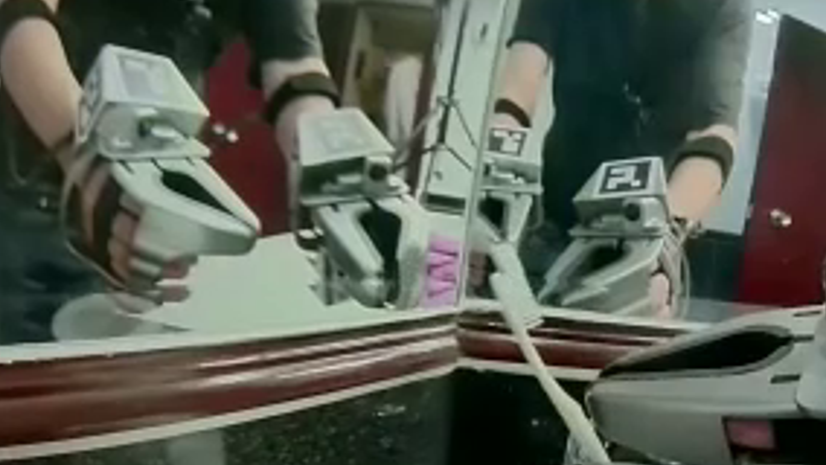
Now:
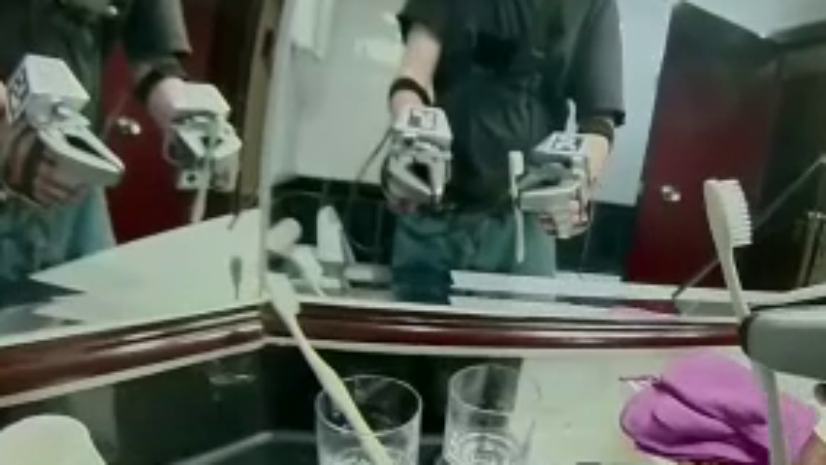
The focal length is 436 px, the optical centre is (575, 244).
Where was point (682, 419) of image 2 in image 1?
out of view
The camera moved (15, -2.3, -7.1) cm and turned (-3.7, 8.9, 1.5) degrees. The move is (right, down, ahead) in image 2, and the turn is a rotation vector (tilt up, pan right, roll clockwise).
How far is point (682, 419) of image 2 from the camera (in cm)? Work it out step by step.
Same point in image 1: out of view, so can't triangulate
Depth by eye ≈ 35.8 cm
